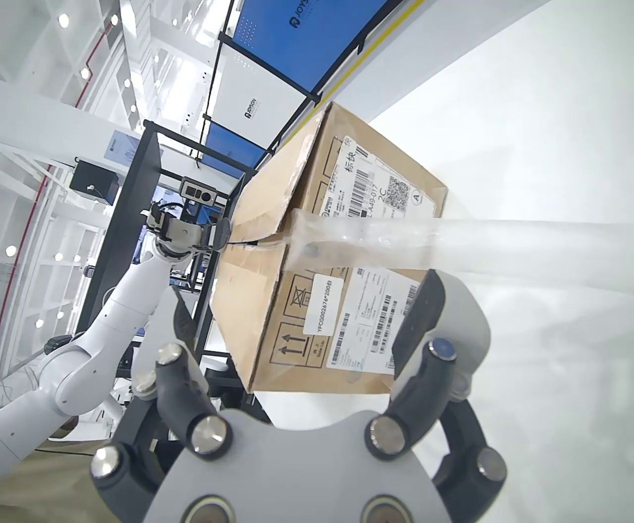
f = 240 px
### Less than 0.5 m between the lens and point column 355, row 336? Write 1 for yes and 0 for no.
1

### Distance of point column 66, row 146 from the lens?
2.628 m.

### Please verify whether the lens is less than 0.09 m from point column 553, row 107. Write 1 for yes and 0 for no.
0

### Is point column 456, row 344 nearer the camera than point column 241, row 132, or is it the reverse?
Point column 456, row 344.

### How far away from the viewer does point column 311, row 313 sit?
0.195 m.

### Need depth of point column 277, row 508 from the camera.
0.048 m.

